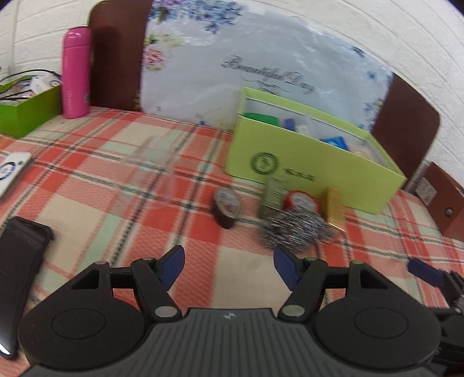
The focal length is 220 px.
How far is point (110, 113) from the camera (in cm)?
36.9
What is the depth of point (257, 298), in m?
0.176
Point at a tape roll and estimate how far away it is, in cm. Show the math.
Position in the image: (226, 208)
Edges: (211, 205), (241, 210)
Apparent size = sqrt((241 - 211)^2 + (210 - 205)^2) = 30 px
True size: about 3.1 cm
Depth = focal length * true size / apparent size = 220 * 3.1 / 30 = 22.7 cm
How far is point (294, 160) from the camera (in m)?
0.266
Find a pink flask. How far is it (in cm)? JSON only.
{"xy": [70, 76], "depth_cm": 28.7}
